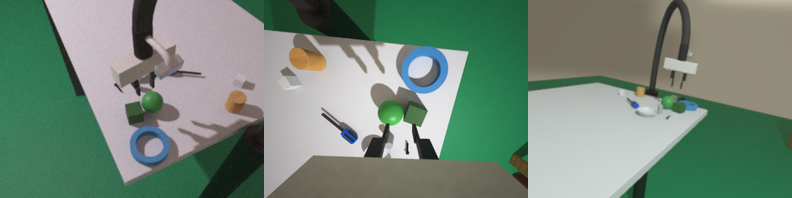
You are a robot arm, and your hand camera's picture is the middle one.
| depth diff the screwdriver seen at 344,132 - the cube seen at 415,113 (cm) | 5.8 |
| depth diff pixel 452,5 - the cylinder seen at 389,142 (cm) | 67.0 |
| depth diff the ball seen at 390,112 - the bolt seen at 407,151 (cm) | -8.4 |
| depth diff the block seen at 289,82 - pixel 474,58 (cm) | -75.4 |
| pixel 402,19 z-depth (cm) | 100.1 |
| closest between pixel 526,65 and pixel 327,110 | pixel 327,110 |
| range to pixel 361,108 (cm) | 29.2 |
